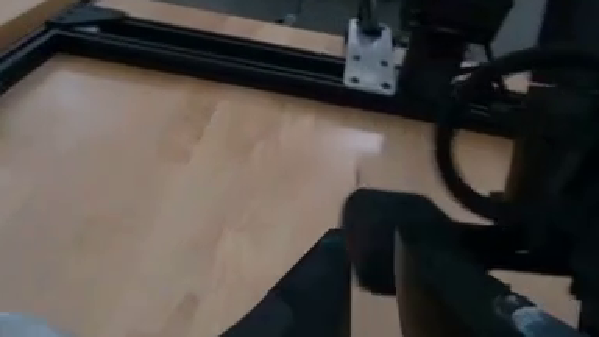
As seen in the photo, which lies farther from the camera: the point at [286, 7] or the point at [152, 30]? Use a full sentence.
Checking the point at [286, 7] against the point at [152, 30], the farther from the camera turns out to be the point at [286, 7].
Looking at this photo, what's the depth of the point at [92, 114]? A rough figure will do. Use a full sentence.
The estimated depth of the point at [92, 114] from the camera is 42 centimeters.
Give the depth of the point at [130, 278] relative to the camera. A rough figure will do. Use a full sentence.
The distance from the camera to the point at [130, 278] is 29 centimeters.
